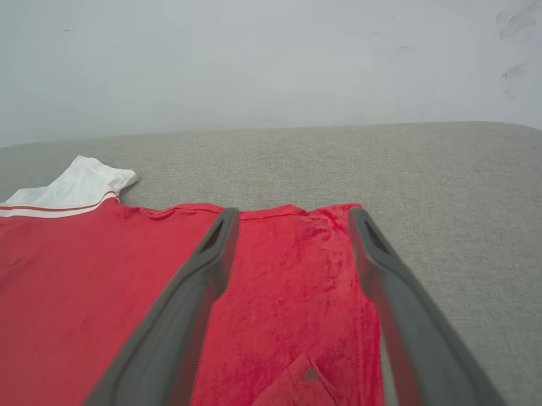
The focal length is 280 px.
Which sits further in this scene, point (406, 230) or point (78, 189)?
point (78, 189)

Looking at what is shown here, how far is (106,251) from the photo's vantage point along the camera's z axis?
28.2cm

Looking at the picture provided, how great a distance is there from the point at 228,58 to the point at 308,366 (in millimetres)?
554

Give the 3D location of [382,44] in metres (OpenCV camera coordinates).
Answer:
(0.202, -0.290, 0.483)

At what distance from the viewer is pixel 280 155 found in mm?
375

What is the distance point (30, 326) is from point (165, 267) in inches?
4.66

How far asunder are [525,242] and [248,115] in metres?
0.537

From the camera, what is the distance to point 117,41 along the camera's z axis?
1.848 feet

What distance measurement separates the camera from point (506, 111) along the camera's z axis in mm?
516

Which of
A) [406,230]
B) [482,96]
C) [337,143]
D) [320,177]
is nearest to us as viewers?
[406,230]

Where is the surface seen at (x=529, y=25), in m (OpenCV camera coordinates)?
(0.440, -0.304, 0.417)

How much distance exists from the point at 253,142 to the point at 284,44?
0.760 ft

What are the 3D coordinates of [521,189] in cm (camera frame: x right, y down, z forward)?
(26.6, -1.4, 27.0)

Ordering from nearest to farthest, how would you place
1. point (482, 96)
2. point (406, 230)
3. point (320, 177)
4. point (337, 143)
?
point (406, 230)
point (320, 177)
point (337, 143)
point (482, 96)

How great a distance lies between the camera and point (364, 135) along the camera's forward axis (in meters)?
0.396

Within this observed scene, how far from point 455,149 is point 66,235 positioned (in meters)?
0.469

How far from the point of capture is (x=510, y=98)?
0.499 m

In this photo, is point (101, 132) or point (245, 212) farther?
point (101, 132)

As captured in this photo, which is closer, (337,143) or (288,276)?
(288,276)

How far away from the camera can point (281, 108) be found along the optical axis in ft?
1.963

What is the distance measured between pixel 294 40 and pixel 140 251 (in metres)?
0.452

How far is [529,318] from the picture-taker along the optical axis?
0.592ft

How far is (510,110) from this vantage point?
51.3 cm
